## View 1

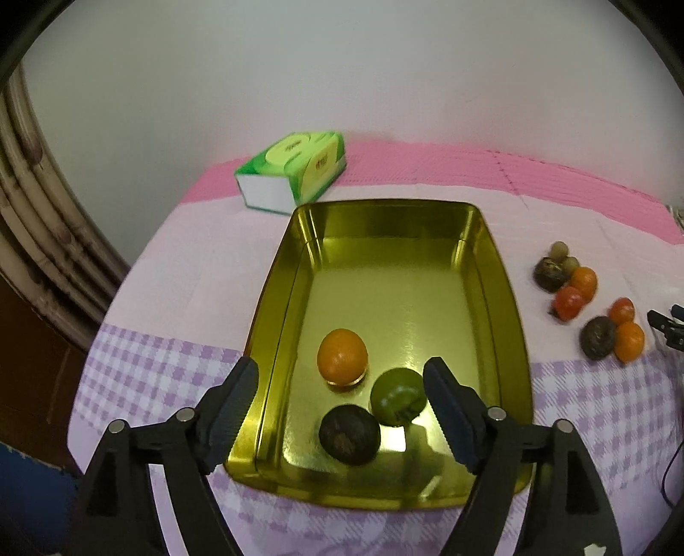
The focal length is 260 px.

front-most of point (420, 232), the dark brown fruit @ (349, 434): dark brown fruit @ (349, 434)
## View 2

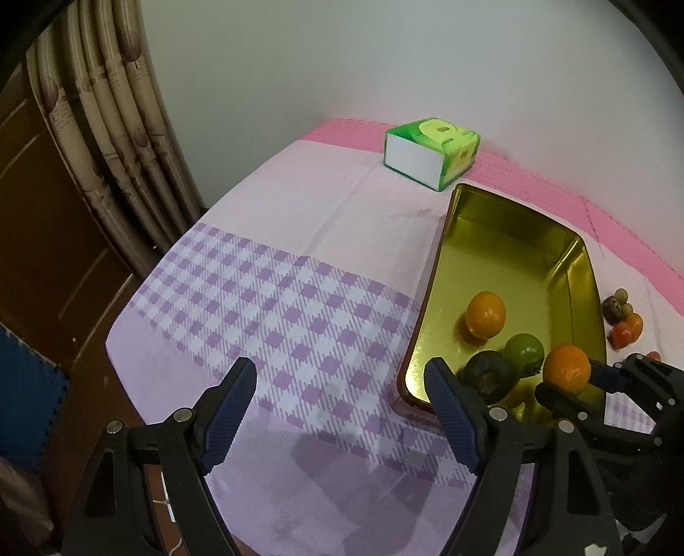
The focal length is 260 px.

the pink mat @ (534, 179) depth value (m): 0.374
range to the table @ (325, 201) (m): 0.323
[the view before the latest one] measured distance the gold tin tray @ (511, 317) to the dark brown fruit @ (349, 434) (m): 0.136
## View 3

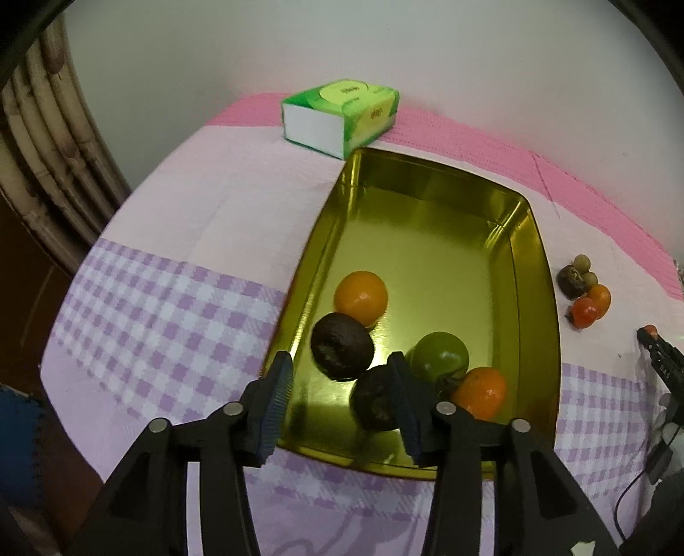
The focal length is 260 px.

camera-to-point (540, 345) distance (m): 0.152
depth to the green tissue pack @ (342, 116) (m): 0.242
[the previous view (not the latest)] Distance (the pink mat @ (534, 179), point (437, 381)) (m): 0.503
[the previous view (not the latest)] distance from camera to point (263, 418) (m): 0.182
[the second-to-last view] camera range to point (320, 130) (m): 0.470
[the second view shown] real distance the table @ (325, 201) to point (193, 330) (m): 0.218
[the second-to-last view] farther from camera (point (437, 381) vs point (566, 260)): point (566, 260)
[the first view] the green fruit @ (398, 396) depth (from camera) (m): 0.151
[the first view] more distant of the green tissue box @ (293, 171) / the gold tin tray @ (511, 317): green tissue box
